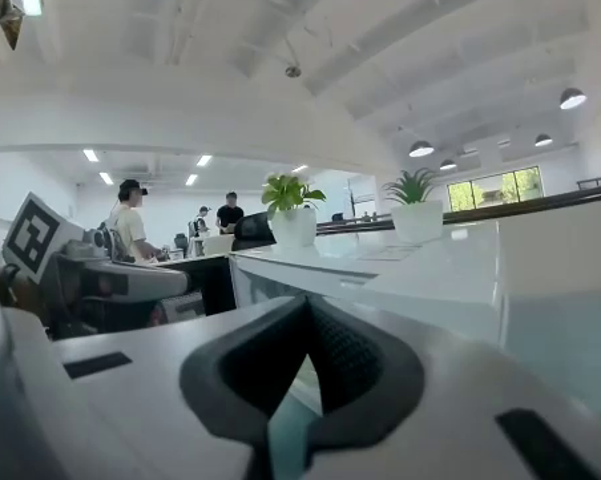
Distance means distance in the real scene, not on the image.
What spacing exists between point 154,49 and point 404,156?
5858 mm

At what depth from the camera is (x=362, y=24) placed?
1.736 m

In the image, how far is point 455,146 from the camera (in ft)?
13.117

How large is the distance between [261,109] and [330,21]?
1750 millimetres

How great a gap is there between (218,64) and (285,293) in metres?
3.528

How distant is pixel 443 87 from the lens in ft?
8.296

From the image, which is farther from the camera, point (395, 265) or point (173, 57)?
point (173, 57)

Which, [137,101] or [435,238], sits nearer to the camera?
[435,238]

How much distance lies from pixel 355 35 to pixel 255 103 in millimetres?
1939

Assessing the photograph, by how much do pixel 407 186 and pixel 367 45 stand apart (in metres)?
3.575

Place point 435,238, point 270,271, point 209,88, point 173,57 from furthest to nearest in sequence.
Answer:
point 209,88, point 173,57, point 270,271, point 435,238

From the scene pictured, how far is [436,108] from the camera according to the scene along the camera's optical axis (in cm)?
308.2

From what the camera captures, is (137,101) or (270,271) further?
(137,101)

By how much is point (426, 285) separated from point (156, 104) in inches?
129.27

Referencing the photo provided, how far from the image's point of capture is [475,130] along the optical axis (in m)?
3.336

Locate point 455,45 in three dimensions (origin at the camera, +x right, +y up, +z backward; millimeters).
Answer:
(2426, 2898, -1673)

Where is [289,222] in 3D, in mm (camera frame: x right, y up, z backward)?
(-20, 29, -344)

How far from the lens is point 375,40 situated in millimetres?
1984

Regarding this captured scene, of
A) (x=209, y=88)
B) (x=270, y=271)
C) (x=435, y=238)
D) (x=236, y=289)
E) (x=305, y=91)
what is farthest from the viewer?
(x=305, y=91)

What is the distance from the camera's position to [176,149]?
2.334 m

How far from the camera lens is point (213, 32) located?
161.8cm

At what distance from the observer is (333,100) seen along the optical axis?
3.480 m

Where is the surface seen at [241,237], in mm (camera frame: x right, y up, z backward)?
(-401, 12, -1348)
